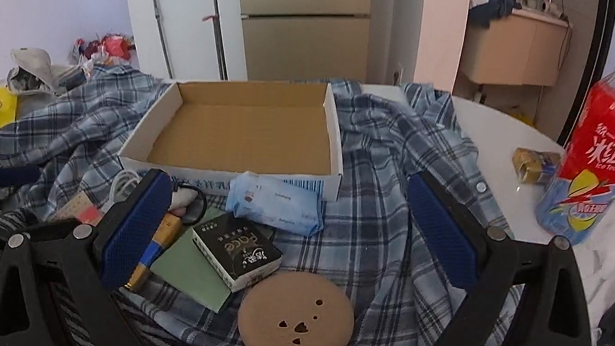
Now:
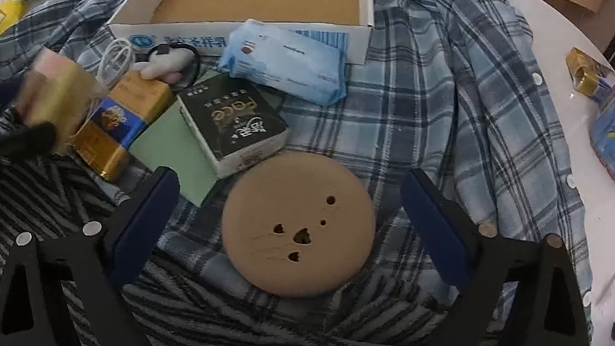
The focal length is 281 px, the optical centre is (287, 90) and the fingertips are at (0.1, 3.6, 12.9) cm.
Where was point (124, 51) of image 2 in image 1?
[132, 182]
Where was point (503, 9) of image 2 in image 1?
[451, 136]
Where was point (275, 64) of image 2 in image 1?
[270, 208]
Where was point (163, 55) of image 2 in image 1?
[172, 193]
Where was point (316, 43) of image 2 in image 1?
[298, 189]
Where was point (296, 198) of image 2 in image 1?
[293, 303]
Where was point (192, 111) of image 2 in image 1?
[207, 243]
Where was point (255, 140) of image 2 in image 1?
[259, 265]
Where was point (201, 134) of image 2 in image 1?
[217, 261]
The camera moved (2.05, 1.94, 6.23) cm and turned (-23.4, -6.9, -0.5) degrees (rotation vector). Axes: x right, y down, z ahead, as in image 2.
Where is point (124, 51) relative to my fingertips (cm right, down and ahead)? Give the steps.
Match in image 1: (132, 182)
Lens distortion: noticeable, but triangulation still works here
Corrected for the turn = (132, 182) rotated by (23.4, 6.9, 0.5) degrees = (179, 61)
Parallax in x = 179 − 124 = 55 px
Pixels from centre = 179 − 287 = -108 px
Depth = (focal length × move right − pixels from centre × move ahead) / parallax = (281 × 2.05 − (-108) × 6.23) / 55 = (576.05 − (-672.84)) / 55 = 1248.89 / 55 = 22.7 cm
Right of the camera ≈ -15.1 cm
Down from the camera ≈ -3.6 cm
Offset = (right, down, depth) − fingertips = (-15.1, -3.6, 22.7) − (0.1, 3.6, 12.9) = (-15.2, -7.2, 9.8) cm
Between the fingers? no
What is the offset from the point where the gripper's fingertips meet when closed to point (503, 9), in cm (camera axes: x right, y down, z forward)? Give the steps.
Match in image 1: (451, 136)
Lens distortion: too large to triangulate
Estimated depth ≈ 20.6 cm
Right of the camera ≈ 21.2 cm
Down from the camera ≈ -7.9 cm
Offset = (right, down, depth) − fingertips = (21.2, -7.9, 20.6) − (0.1, 3.6, 12.9) = (21.1, -11.5, 7.7) cm
Between the fingers? no
